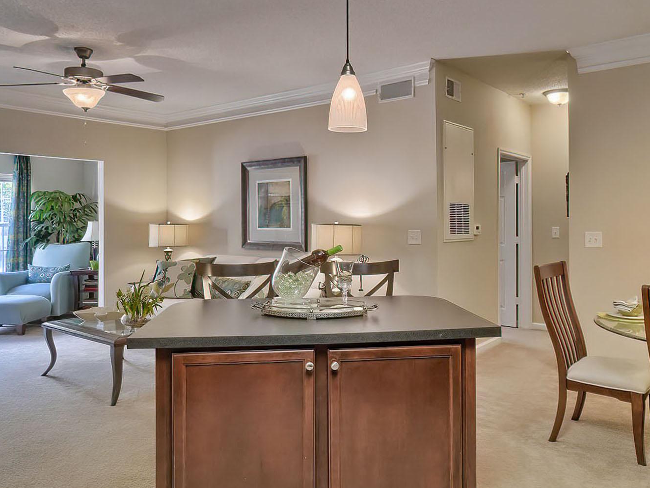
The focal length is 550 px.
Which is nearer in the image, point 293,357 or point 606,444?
point 293,357

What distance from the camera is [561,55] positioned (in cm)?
429

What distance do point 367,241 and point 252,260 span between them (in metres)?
1.57

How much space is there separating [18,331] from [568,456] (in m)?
5.86

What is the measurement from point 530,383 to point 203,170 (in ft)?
14.3

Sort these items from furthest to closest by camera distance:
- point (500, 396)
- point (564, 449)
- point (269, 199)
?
1. point (269, 199)
2. point (500, 396)
3. point (564, 449)

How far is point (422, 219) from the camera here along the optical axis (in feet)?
15.2

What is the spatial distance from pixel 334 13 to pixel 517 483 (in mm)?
2896

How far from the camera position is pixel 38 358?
5207 mm

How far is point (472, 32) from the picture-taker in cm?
378

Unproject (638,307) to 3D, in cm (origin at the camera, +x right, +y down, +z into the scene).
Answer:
(171, 34, 289)

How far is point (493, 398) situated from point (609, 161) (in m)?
1.99

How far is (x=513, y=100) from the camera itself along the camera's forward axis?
579 centimetres

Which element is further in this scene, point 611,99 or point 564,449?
point 611,99

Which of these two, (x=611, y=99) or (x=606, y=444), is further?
(x=611, y=99)

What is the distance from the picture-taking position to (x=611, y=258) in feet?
13.3

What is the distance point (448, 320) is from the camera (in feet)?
6.76

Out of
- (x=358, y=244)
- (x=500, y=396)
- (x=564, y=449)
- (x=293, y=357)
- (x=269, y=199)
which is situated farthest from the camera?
(x=269, y=199)

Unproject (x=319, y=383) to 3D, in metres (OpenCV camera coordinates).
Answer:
(-0.01, 0.49, 1.94)

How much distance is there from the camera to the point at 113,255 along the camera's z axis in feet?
21.5

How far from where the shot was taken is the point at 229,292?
5.53 metres

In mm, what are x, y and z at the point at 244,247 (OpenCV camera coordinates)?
(-892, 30, 6176)

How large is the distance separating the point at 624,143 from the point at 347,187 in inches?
94.1
